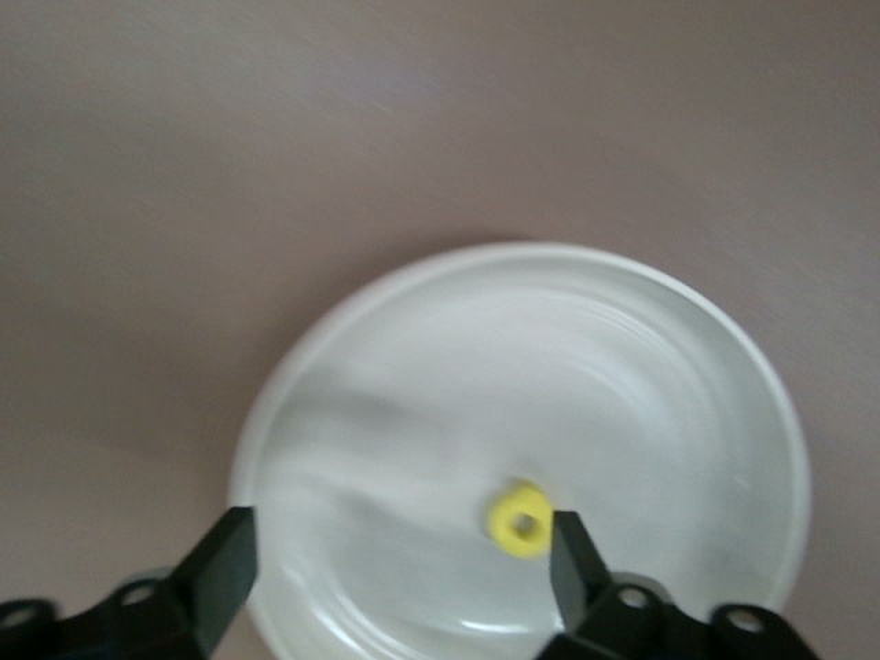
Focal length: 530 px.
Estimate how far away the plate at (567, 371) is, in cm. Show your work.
Real span ~ 18.9 cm
Opposite edges: (233, 499), (789, 402)
Apparent span = sqrt((789 - 233)**2 + (499 - 402)**2) = 564 px
Distance from the camera = focal length * real span / apparent span = 530 * 18.9 / 564 = 17.8 cm
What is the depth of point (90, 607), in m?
0.212
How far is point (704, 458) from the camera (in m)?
0.198
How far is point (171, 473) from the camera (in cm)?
20.2
